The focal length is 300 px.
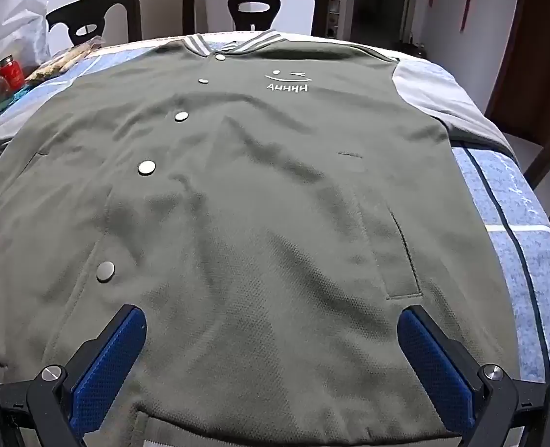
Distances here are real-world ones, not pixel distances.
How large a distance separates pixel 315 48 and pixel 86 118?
0.377 meters

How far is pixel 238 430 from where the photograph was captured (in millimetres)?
113

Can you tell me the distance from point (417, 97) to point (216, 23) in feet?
3.499

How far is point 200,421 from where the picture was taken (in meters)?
0.116

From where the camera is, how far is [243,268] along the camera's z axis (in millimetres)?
164

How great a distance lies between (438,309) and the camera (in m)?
0.156

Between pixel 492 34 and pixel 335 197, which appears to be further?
pixel 492 34

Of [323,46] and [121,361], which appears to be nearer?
[121,361]

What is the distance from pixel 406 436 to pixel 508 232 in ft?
0.642

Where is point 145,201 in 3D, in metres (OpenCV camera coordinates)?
(-0.094, -0.016, 0.205)

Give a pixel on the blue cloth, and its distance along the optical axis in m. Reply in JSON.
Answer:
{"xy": [526, 247], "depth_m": 0.194}

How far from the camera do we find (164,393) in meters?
0.124

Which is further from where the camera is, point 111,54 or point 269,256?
point 111,54

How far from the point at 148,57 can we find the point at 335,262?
507 millimetres

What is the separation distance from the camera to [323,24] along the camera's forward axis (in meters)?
0.622

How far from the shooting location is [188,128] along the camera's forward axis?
27.7cm

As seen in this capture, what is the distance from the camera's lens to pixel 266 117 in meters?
0.294

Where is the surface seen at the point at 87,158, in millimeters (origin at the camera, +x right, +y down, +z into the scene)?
(-195, -68, 265)
